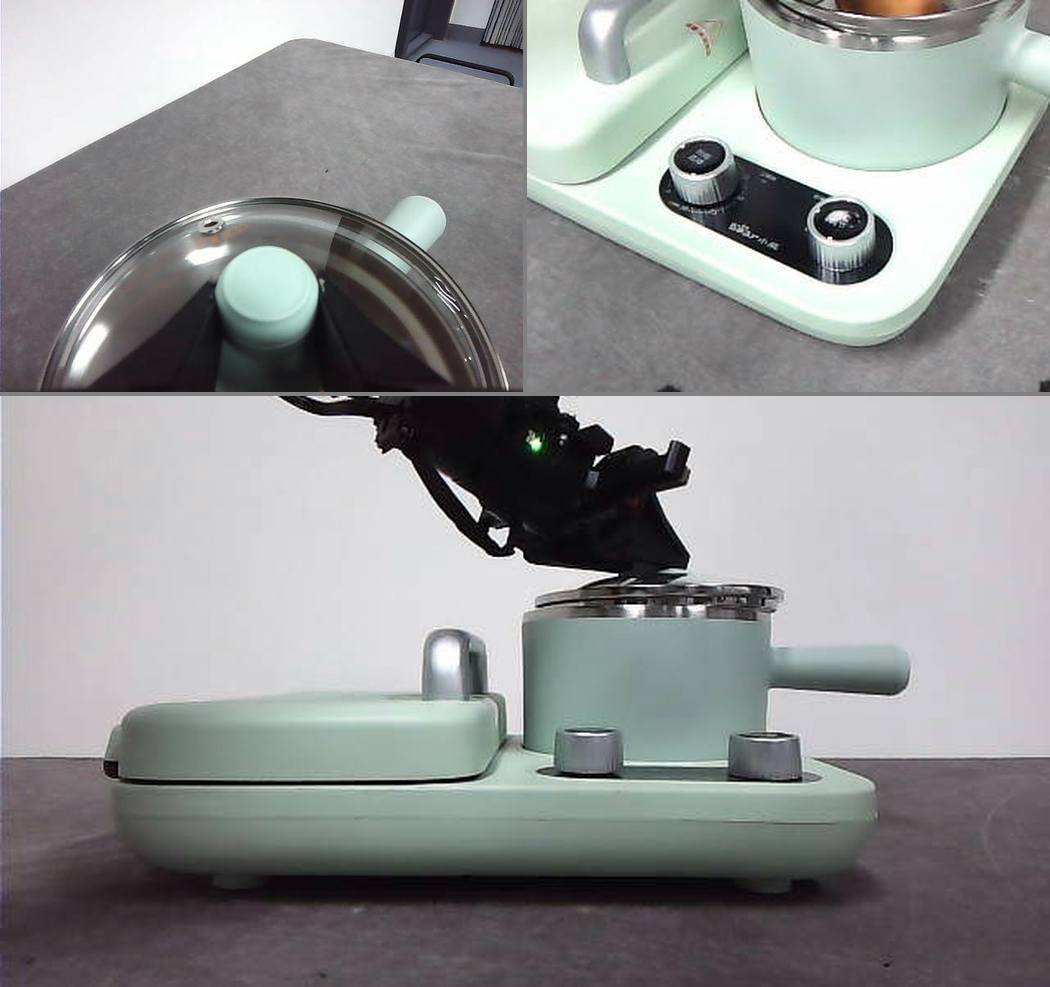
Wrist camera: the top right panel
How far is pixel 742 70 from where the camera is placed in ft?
1.42

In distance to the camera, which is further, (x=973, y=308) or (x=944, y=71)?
(x=973, y=308)

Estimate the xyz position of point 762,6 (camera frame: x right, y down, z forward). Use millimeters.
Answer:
(-12, -90, 332)

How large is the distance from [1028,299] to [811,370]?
0.13 metres

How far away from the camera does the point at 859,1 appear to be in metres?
0.36

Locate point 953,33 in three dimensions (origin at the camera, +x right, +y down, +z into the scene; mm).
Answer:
(76, -75, 309)

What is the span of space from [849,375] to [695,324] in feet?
0.30

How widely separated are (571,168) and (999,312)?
24.3cm

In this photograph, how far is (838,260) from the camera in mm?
318

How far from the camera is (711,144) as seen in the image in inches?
14.24

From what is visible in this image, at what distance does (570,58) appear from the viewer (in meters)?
0.40

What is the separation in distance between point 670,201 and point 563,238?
10.5cm

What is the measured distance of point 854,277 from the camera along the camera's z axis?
319mm

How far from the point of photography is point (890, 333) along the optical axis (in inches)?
12.40

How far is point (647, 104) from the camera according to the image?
0.39 m

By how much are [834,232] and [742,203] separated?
0.06 meters

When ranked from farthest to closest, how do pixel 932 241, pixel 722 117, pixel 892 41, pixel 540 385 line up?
pixel 722 117 > pixel 540 385 > pixel 932 241 > pixel 892 41

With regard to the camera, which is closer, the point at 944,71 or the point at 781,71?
the point at 944,71

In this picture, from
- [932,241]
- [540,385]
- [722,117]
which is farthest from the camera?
[722,117]

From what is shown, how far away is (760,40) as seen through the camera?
0.35 metres

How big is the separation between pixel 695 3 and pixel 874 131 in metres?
0.14

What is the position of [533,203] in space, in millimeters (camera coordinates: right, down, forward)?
(-162, 6, 450)

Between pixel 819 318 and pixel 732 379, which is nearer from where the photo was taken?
pixel 819 318
